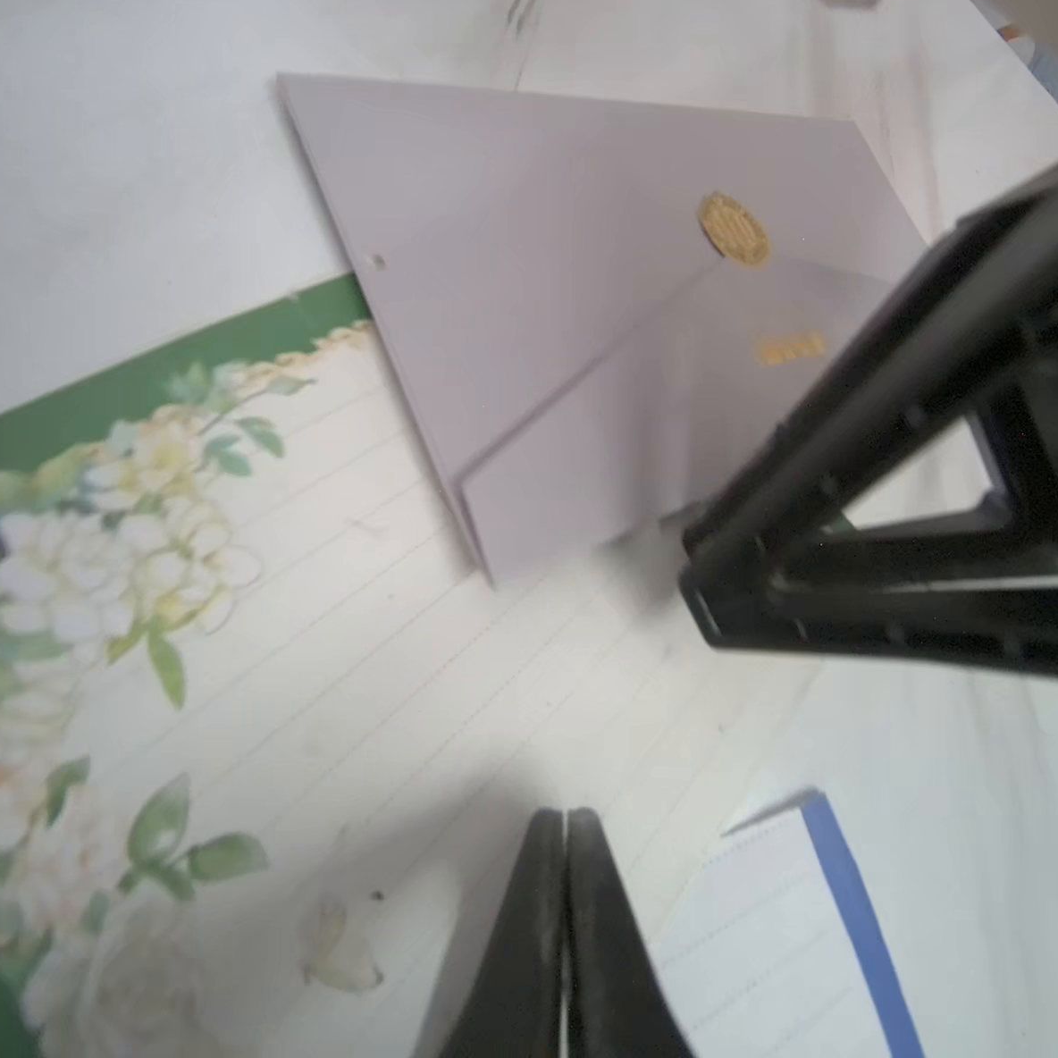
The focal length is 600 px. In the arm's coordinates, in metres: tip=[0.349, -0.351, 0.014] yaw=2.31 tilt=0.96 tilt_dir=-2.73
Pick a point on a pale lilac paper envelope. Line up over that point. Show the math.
Pale lilac paper envelope: pixel (552, 264)
Going straight down, the gripper lands at: (556, 846)
Offset right in the image ≈ -0.004 m
Offset up in the image ≈ 0.112 m
Image right, in the arm's axes = (cos(yaw), sin(yaw)) = (cos(2.31), sin(2.31)) = (-0.674, 0.739)
Image up, in the arm's axes = (-sin(yaw), cos(yaw)) = (-0.739, -0.674)
Move = offset right × image right + offset up × image up = -0.004 × (-0.674, 0.739) + 0.112 × (-0.739, -0.674) = (-0.080, -0.078) m
New position = tip + move = (0.349, -0.351) + (-0.080, -0.078) = (0.269, -0.429) m
Distance to move = √((-0.080)² + (-0.078)²) = 0.112 m
Lined up before the move (within 0.02 m)? 0.112 ≥ 0.02, so no
